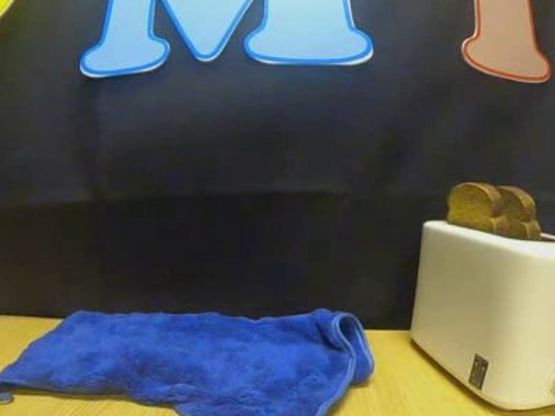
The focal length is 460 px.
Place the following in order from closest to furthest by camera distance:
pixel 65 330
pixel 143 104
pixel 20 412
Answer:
pixel 20 412, pixel 65 330, pixel 143 104

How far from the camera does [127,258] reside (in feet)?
1.643

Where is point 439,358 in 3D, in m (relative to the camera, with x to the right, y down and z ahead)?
(0.165, 0.163, 0.403)

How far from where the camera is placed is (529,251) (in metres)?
0.309

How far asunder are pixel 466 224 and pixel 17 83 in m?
0.539

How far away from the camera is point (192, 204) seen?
0.500 metres

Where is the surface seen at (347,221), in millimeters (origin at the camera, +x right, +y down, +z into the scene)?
(81, 16, 519)

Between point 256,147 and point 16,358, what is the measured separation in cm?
36.8

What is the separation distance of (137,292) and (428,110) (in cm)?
43.0

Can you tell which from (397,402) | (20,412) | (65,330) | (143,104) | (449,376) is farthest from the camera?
(143,104)

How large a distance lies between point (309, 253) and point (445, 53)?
1.116 feet

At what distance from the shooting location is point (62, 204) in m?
0.488

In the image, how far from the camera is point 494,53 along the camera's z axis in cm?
52.9

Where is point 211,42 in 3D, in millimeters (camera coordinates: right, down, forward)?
(-71, -220, 484)

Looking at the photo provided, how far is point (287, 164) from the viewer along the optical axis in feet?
1.660

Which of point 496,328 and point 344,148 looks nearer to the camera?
point 496,328

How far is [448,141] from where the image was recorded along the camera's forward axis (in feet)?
1.731

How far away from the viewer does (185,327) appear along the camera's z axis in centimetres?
43.8

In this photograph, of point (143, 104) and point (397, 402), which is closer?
point (397, 402)

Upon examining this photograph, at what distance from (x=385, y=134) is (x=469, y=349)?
11.45 inches

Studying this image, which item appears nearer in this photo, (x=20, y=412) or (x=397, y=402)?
(x=20, y=412)

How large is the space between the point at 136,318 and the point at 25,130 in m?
0.291

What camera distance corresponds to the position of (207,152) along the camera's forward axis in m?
0.495
